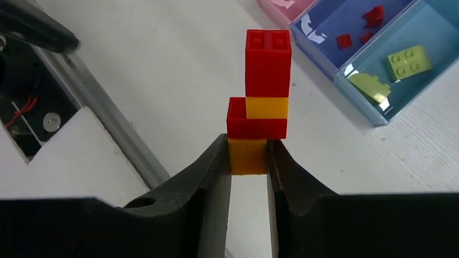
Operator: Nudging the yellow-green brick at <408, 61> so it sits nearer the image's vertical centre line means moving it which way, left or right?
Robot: left
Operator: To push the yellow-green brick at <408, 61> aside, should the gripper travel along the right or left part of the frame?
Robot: right
